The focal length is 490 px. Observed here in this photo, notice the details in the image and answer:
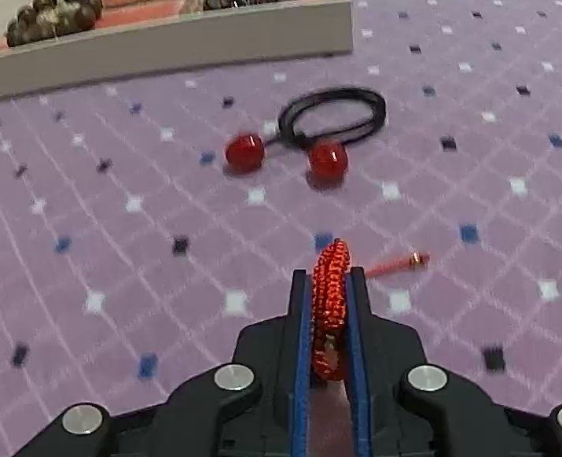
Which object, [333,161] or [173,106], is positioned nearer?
[333,161]

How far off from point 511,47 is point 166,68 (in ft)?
0.712

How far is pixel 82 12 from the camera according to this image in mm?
347

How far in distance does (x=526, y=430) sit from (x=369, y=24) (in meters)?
0.289

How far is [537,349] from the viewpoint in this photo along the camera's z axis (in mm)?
132

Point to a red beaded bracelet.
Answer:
[330, 286]

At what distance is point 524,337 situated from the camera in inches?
5.38

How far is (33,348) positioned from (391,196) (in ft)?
0.484

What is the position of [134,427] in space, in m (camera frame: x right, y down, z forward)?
(-0.024, 0.033, 0.073)

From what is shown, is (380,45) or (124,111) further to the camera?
(380,45)

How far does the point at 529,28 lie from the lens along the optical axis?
0.277 meters

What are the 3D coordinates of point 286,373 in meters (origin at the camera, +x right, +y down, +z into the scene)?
(0.001, 0.025, 0.081)

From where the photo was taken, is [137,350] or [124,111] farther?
[124,111]

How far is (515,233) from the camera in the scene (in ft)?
0.543

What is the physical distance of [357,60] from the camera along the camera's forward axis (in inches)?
10.60

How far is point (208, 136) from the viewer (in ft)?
0.762

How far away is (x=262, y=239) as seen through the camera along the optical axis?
0.180 metres

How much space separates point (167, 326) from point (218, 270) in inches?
1.09
